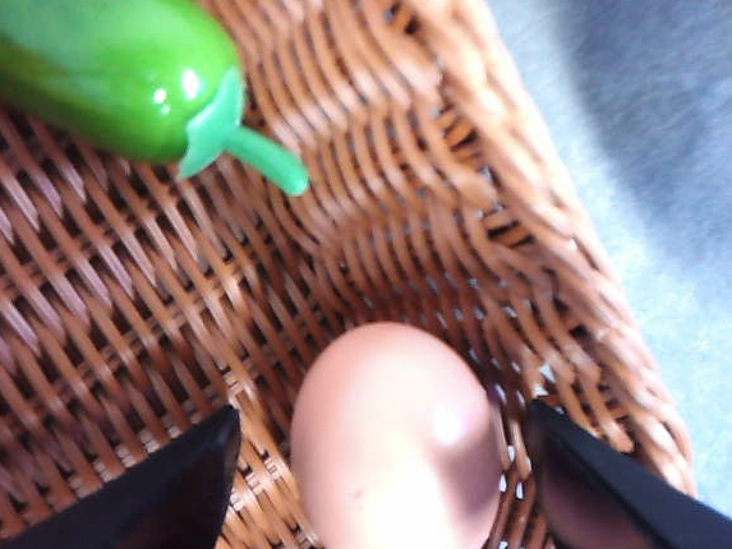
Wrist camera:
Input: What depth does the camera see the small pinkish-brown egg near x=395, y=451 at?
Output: 10.9 centimeters
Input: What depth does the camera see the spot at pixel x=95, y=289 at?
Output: 12.6 centimeters
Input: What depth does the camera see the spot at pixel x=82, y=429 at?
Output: 12.7 centimeters
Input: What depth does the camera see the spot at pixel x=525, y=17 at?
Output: 16.9 centimeters
